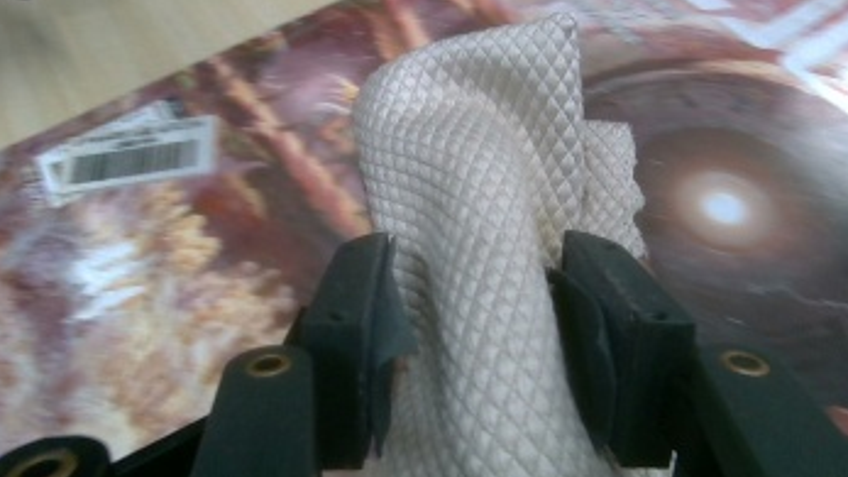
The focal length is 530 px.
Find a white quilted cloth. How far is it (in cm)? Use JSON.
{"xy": [494, 172], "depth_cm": 9.0}
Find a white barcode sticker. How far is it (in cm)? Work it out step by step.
Pixel: (162, 150)
Edge pixels: (63, 165), (213, 143)
Span in pixels = √((213 - 63)² + (165 - 143)²) = 152 px
Physical span ≈ 3.9 cm
Depth = focal length × physical span / span in pixels = 530 × 3.9 / 152 = 13.6 cm
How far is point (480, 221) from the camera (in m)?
0.086
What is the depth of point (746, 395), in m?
0.059
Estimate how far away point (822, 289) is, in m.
0.113
